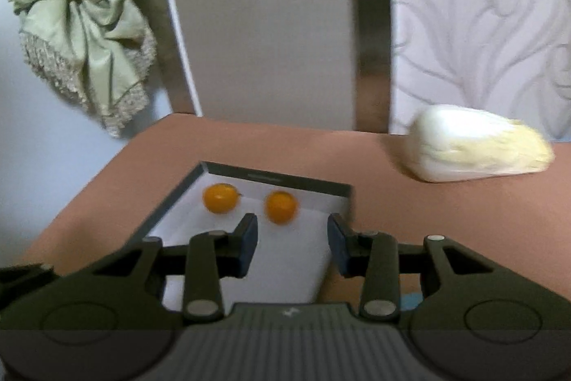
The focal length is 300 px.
the orange at (220, 198) width (real) - 3.8 centimetres
distance from camera to the orange at (220, 198) - 30.1 centimetres
